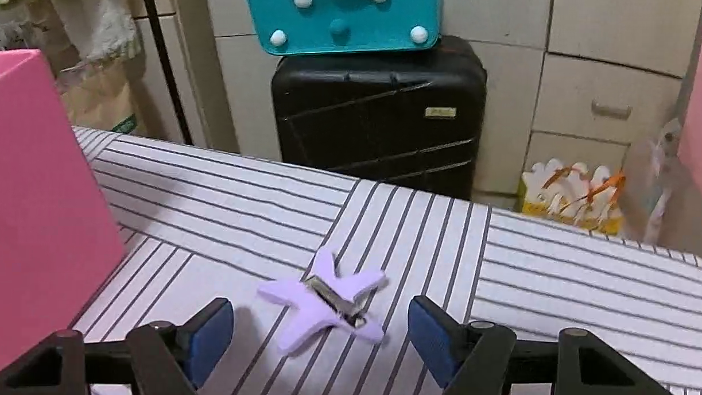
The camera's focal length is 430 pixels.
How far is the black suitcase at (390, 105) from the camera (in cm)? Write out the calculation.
True size ≈ 34.9 cm
Edges: (271, 85), (482, 121)
Size in the image = √((482 − 271)² + (121 − 85)²) = 214 px
Depth = focal length × true size ÷ size in the image = 430 × 34.9 ÷ 214 = 70.1 cm
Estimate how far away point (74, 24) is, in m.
0.923
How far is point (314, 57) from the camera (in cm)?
68.1
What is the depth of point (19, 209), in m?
0.135
